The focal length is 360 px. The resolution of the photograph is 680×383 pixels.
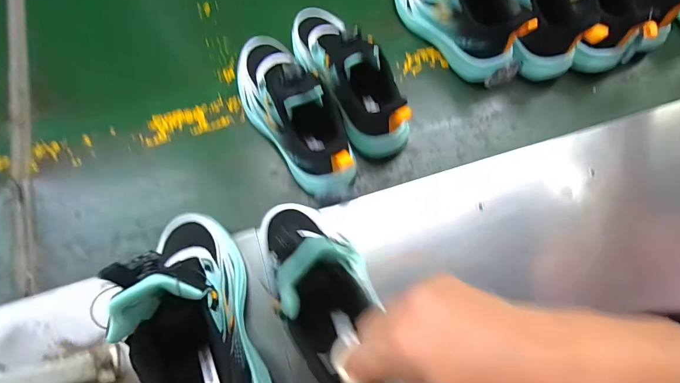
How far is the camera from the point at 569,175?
1.407 feet

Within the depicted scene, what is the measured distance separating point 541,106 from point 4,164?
2.259 feet

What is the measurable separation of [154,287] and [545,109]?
50.6 centimetres

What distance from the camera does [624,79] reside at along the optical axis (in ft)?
1.588

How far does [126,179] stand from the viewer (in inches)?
17.93

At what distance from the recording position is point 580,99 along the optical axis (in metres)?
0.483

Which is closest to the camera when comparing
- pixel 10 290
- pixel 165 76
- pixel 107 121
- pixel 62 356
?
pixel 62 356

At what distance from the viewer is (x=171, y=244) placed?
0.369 m

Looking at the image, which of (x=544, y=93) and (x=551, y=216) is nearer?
(x=551, y=216)

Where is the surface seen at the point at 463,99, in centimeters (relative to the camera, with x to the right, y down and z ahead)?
(17.0, -12.5, 47.9)

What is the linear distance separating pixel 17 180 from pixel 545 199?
62.8 cm

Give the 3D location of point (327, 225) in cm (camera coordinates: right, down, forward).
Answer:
(-1.3, 3.7, 39.4)

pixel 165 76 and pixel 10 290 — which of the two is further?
pixel 165 76

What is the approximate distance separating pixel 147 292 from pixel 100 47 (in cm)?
50.9

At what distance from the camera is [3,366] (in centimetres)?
35.6

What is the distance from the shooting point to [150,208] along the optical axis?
0.435 m

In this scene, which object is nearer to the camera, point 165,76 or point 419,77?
point 419,77

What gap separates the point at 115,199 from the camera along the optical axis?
1.451 feet

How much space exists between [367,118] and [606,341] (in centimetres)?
29.7

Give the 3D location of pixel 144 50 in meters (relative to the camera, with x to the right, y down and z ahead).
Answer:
(-0.337, -0.245, 0.637)

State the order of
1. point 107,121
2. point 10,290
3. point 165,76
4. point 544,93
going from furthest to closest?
point 165,76, point 107,121, point 544,93, point 10,290

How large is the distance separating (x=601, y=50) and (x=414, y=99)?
24.2cm

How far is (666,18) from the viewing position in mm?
432
